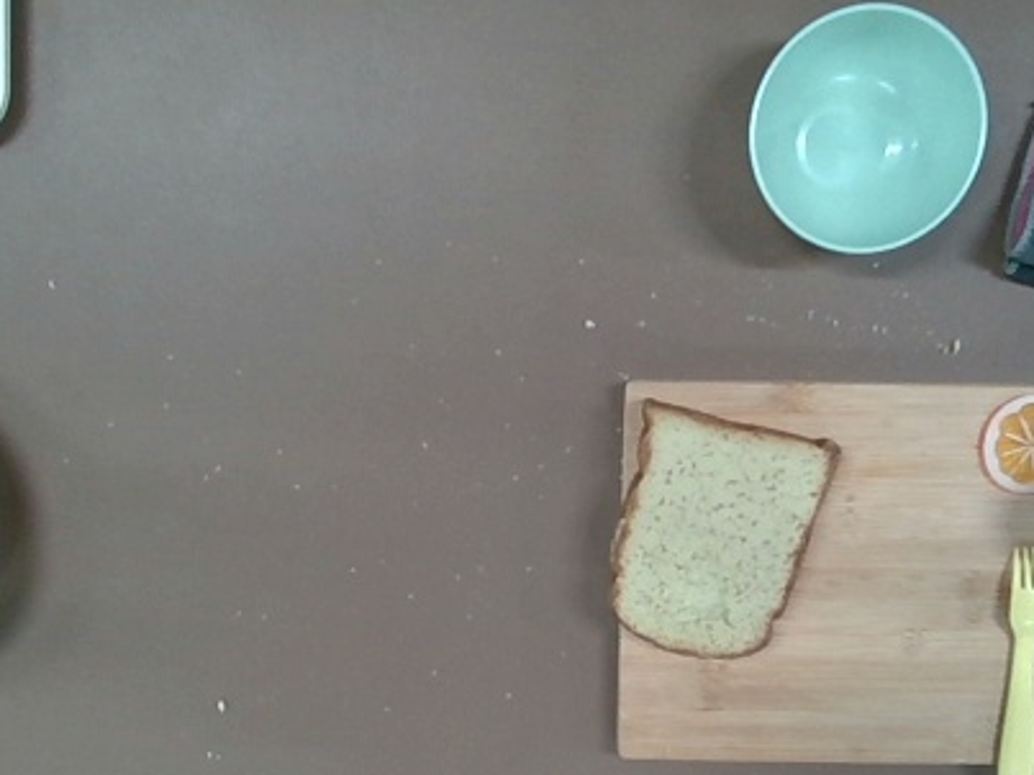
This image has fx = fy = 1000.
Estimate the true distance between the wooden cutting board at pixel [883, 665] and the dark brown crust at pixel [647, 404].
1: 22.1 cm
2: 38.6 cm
1
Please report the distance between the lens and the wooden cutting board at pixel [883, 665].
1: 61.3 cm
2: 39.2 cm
1
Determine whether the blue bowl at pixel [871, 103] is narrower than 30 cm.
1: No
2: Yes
2
